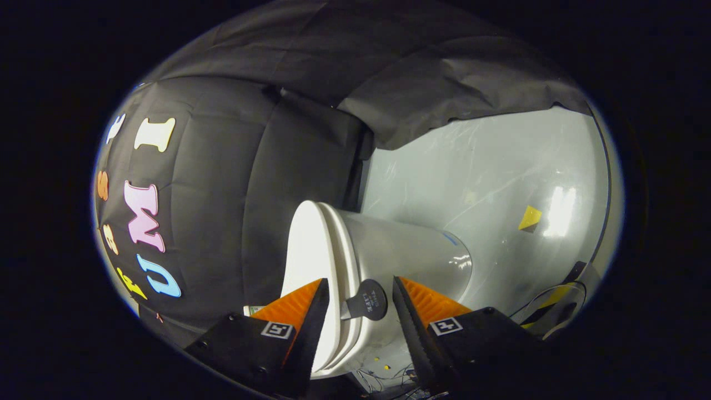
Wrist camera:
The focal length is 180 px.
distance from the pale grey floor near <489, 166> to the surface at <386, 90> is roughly 468 mm
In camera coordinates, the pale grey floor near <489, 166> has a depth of 370 mm.
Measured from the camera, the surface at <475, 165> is 407 mm away.
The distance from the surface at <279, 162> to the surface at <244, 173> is 140 mm.
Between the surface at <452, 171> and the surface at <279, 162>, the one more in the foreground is the surface at <452, 171>.
